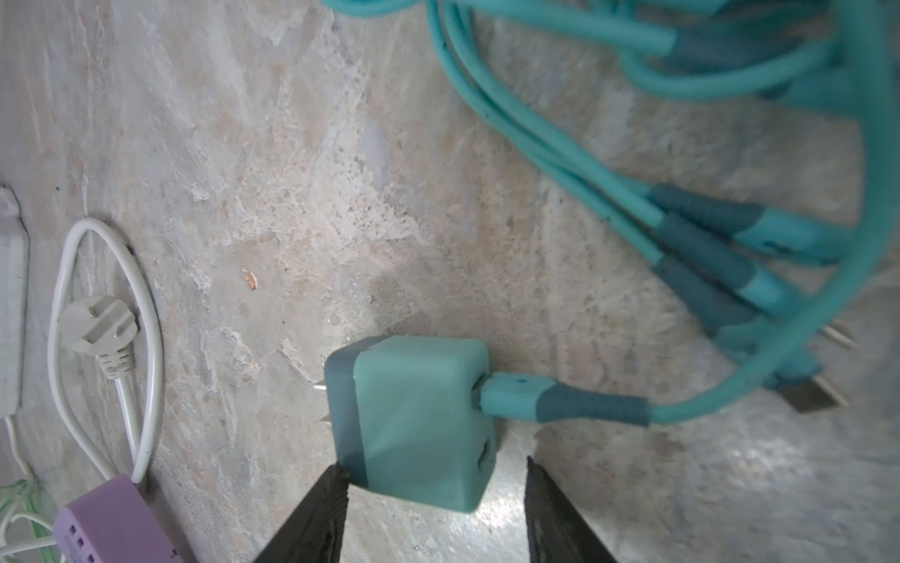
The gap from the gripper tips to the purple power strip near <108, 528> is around 0.26 m.
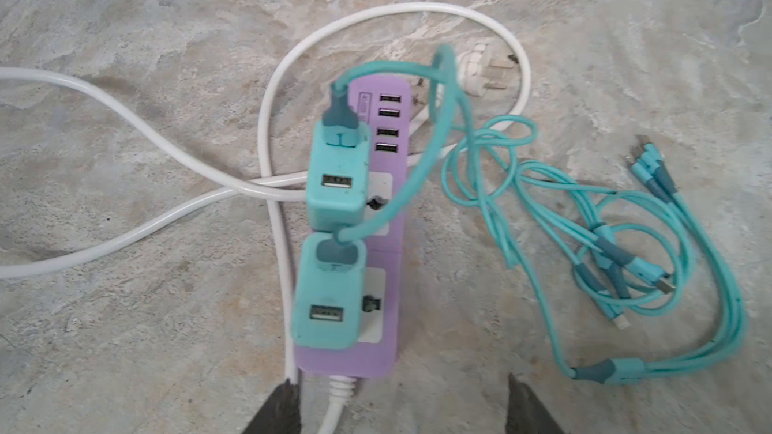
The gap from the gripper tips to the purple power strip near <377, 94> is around 0.18 m.
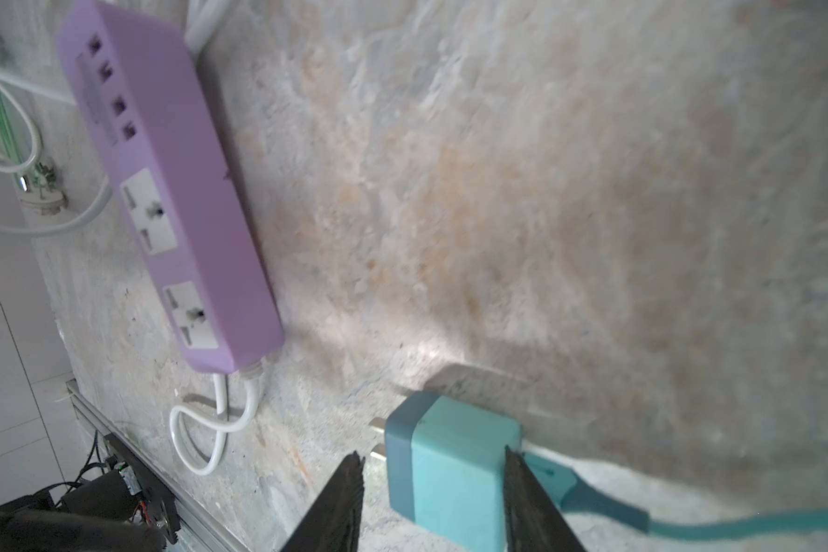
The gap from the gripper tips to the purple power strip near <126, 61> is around 0.19 m.
